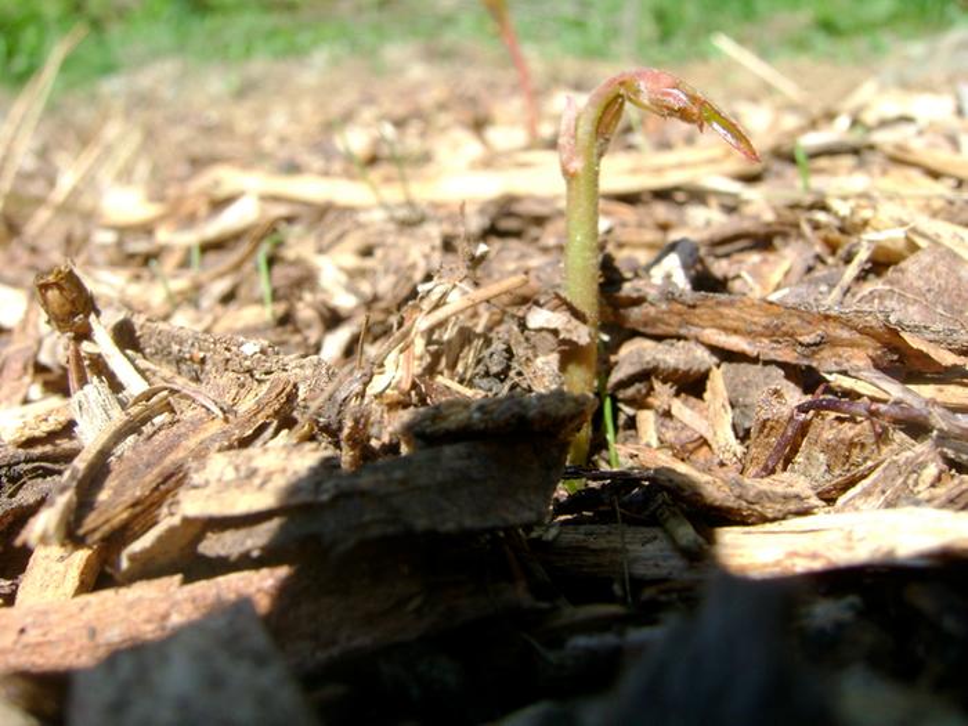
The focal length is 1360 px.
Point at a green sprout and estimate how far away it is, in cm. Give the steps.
Position in the image: (584, 192)
Edge pixels: (570, 458), (650, 68)
Size in the image = √((650 - 570)² + (458 - 68)²) = 398 px
Actual size ≈ 6.5 cm
Distance = focal length · actual size / size in the image = 1360 · 6.5 / 398 = 22.2 cm
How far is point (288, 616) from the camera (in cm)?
18.5
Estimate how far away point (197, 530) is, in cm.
19.3
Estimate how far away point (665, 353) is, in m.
0.248
